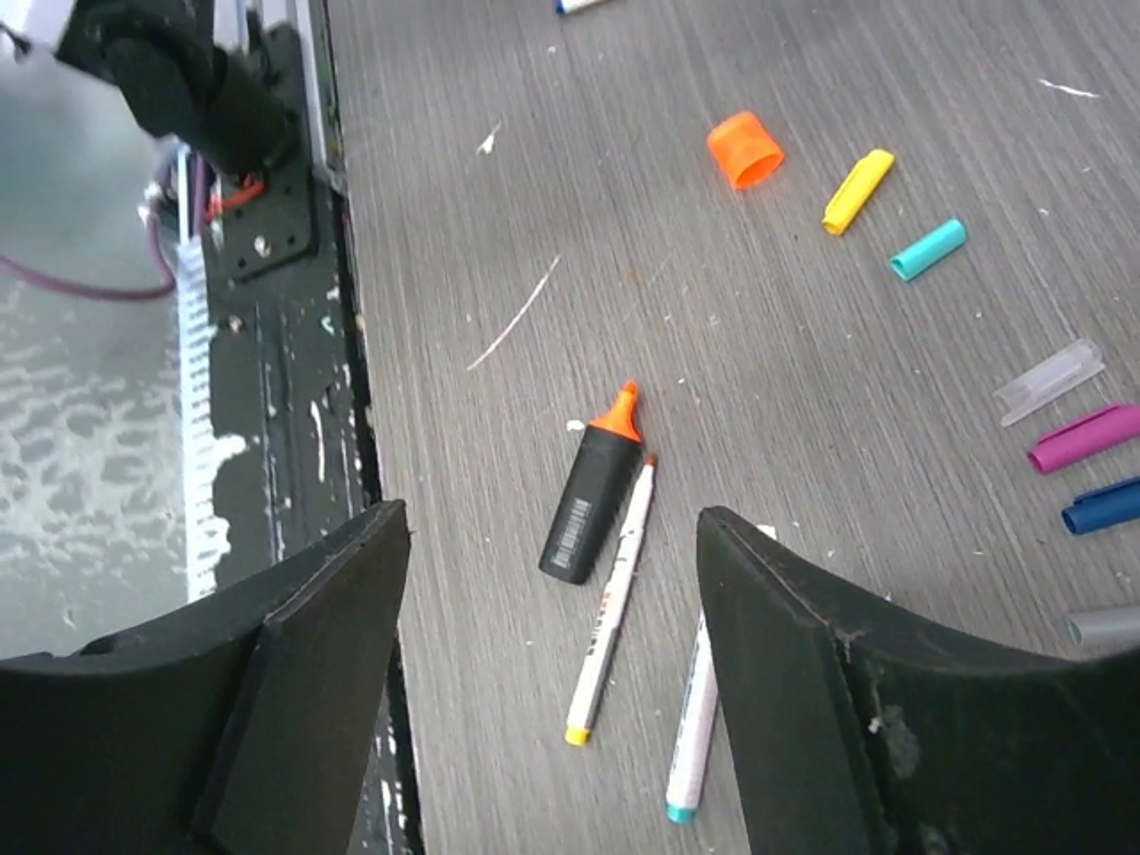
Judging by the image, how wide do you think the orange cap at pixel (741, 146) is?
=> 2.6 cm
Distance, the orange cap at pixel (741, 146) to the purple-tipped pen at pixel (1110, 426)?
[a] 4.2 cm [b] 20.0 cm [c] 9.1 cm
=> [b]
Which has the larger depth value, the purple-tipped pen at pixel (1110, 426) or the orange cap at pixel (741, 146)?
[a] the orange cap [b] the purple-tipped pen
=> [a]
